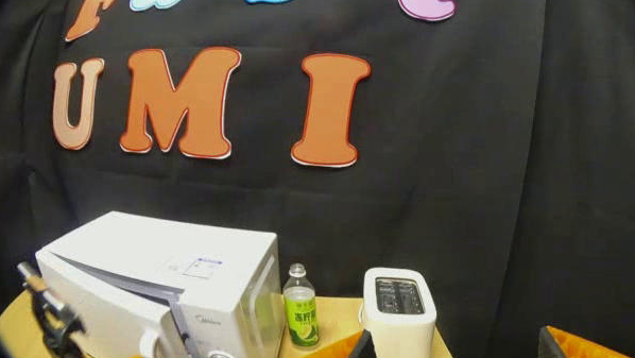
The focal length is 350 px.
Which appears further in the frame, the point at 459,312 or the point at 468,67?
the point at 459,312

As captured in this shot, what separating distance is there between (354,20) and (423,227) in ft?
2.104

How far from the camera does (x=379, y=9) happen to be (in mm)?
772

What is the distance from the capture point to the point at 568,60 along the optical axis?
691mm

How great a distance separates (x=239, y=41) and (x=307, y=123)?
1.007 ft

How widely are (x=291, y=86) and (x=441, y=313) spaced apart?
32.84 inches

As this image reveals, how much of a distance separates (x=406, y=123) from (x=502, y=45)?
371 mm

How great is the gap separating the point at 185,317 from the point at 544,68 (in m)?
1.072

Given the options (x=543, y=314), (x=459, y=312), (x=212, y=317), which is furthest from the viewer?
(x=459, y=312)

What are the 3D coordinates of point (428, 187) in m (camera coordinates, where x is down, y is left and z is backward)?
(0.025, -0.284, -0.835)

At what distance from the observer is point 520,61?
744 millimetres

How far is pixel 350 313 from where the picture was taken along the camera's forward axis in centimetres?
74.9

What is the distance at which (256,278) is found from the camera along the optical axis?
1.706 ft

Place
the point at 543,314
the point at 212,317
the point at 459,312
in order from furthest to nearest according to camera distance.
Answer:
the point at 459,312, the point at 543,314, the point at 212,317

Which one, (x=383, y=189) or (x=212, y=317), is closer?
(x=212, y=317)

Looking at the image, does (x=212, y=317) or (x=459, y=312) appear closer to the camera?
(x=212, y=317)

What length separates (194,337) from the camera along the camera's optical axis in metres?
0.410

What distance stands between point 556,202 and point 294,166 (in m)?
0.693

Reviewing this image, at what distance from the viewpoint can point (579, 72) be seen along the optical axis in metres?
0.651

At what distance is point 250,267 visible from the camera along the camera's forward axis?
530 mm

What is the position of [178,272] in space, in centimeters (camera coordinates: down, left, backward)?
(15.6, 23.2, -49.2)

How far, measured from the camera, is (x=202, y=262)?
1.758 feet

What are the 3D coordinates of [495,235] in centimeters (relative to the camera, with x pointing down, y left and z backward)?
(18.2, -48.5, -83.1)
